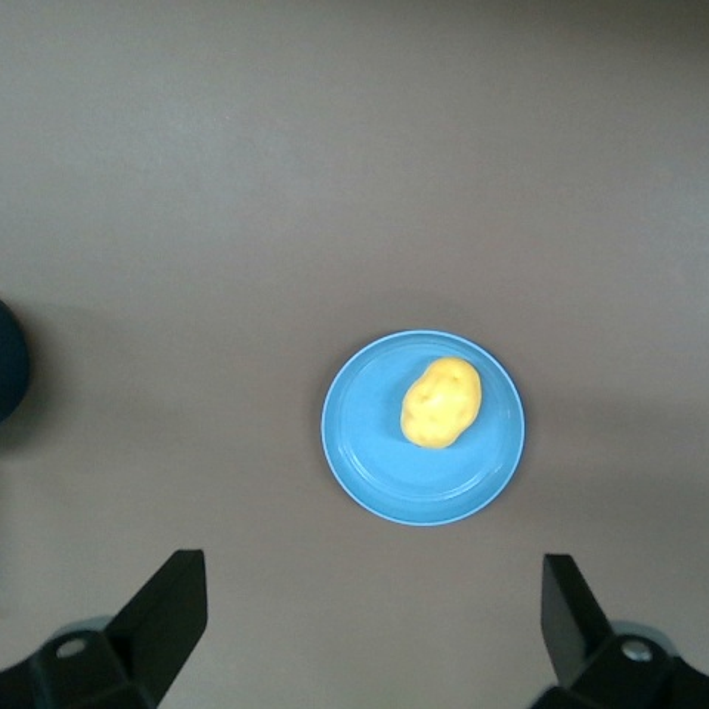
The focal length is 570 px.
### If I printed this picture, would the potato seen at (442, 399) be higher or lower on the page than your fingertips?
Higher.

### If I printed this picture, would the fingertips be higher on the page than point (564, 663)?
Yes.

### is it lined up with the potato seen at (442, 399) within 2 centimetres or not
No.

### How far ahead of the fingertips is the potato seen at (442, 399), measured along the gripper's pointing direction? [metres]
0.361 metres.

